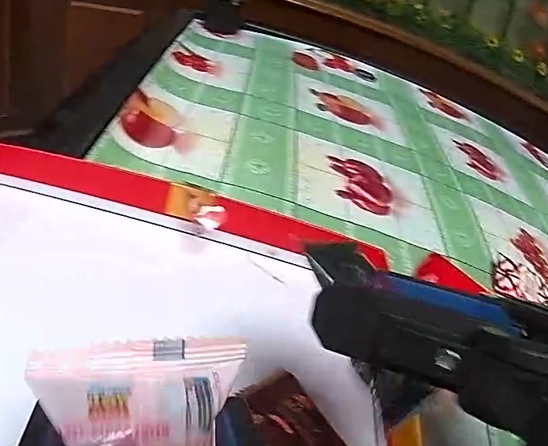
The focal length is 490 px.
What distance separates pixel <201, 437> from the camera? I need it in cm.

Somewhere near 11.0 cm.

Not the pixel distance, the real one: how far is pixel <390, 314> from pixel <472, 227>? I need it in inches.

It's about 15.2 in.

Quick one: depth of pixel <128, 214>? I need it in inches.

Depth: 10.9 in.

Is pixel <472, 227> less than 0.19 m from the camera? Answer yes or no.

No

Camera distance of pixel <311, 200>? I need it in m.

That's 0.392 m.

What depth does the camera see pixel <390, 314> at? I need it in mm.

Approximately 116 mm.

